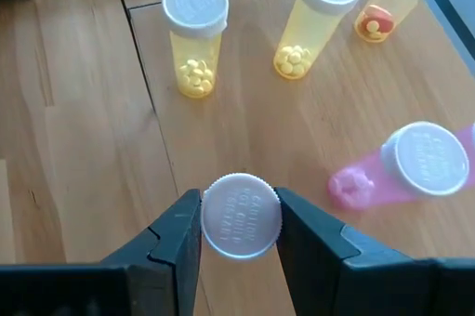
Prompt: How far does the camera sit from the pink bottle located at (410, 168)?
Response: The pink bottle located at (410, 168) sits about 10.0 cm away.

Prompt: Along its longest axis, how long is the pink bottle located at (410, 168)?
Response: About 5.7 cm, I think.

